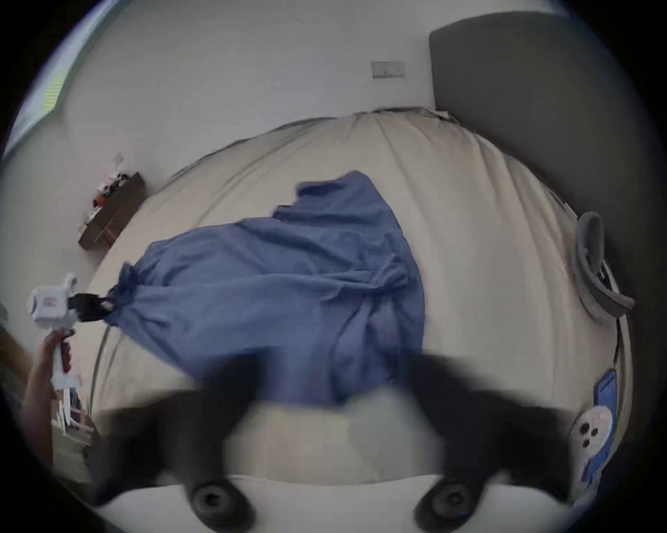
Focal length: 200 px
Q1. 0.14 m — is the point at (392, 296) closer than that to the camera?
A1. No

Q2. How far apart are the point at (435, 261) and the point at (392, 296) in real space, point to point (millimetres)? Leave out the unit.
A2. 71

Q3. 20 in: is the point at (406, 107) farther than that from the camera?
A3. Yes

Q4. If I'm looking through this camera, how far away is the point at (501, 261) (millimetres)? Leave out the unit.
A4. 193

